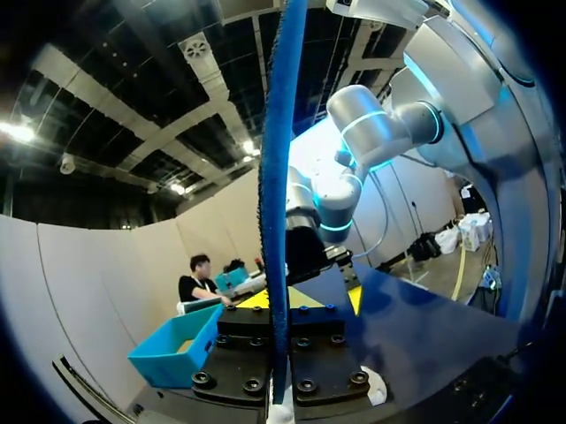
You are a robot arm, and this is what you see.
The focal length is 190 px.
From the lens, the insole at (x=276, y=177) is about 5.0 centimeters away.
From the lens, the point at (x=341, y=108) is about 33.1 centimeters away.
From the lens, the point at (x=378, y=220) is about 209.2 centimeters away.
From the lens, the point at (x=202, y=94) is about 314.0 centimeters away.
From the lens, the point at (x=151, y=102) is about 255.5 centimeters away.
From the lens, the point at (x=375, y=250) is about 212.4 centimeters away.
